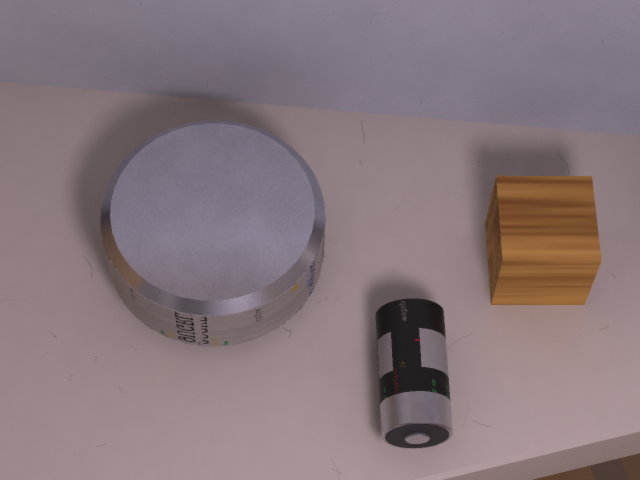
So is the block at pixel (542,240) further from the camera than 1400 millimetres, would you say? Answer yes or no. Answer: No.
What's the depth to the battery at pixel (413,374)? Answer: 563 millimetres.
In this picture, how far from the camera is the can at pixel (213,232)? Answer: 579 millimetres.
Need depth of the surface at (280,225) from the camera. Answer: 581 millimetres.
